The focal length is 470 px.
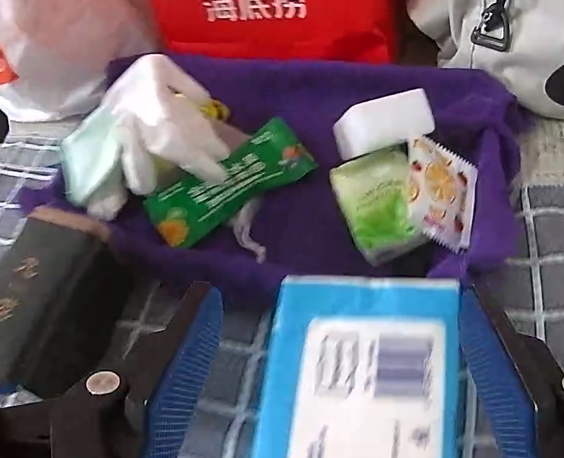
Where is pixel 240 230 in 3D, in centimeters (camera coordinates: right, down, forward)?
(-2.9, 0.1, 33.3)

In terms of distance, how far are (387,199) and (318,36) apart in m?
0.170

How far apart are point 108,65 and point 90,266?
0.247 m

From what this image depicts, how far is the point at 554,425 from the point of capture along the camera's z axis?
65 millimetres

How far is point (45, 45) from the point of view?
0.377 meters

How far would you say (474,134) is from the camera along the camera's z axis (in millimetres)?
317

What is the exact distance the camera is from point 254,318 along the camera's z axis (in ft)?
0.968

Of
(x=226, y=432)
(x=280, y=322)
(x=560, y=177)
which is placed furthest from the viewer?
(x=560, y=177)

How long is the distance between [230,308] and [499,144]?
21.7cm

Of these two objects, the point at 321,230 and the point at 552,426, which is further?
the point at 321,230

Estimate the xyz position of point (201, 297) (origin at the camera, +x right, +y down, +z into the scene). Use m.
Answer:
(-0.019, 0.016, 0.110)

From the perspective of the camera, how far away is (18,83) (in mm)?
409

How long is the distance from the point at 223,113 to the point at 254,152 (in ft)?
0.230

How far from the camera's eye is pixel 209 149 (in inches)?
13.34

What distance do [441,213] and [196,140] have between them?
17.4cm

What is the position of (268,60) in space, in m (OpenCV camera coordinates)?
(-0.014, -0.152, 0.405)

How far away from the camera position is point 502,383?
3.25 inches

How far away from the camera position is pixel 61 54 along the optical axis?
1.294 feet

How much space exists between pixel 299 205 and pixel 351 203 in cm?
5.0

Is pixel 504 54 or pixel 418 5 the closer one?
pixel 504 54

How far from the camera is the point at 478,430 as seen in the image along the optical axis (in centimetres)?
22.2

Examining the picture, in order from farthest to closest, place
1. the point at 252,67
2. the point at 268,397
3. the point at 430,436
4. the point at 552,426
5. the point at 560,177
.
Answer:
1. the point at 252,67
2. the point at 560,177
3. the point at 268,397
4. the point at 430,436
5. the point at 552,426

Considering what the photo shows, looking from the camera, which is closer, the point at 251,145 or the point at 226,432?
the point at 226,432
